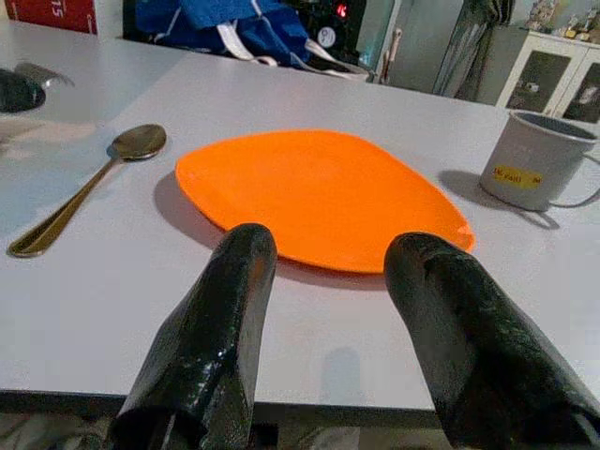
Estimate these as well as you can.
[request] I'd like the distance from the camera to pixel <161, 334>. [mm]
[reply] Somewhere near 66 millimeters.
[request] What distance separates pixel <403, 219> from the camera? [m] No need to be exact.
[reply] 0.31 meters.
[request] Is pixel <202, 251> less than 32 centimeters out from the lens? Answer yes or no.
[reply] yes
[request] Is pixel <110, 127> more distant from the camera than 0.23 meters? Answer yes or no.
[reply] yes
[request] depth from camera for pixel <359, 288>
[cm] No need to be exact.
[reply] Looks like 23 centimeters.
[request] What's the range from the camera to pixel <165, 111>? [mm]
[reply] About 428 millimeters.
